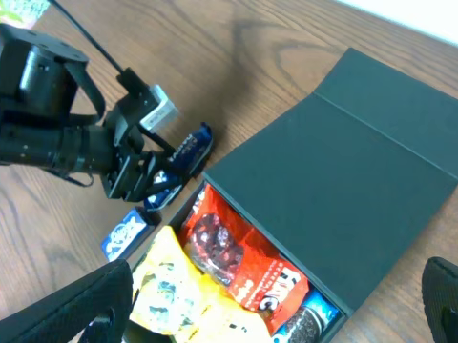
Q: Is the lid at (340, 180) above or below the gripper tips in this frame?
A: above
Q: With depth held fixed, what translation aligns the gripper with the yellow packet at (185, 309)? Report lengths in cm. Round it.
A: left by 9 centimeters; down by 19 centimeters
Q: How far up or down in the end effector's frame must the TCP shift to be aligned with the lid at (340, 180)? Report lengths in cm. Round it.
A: down by 7 centimeters
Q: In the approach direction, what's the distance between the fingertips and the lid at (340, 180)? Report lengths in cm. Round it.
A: ~22 centimeters
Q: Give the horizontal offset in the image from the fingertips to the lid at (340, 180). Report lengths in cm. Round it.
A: right by 7 centimeters
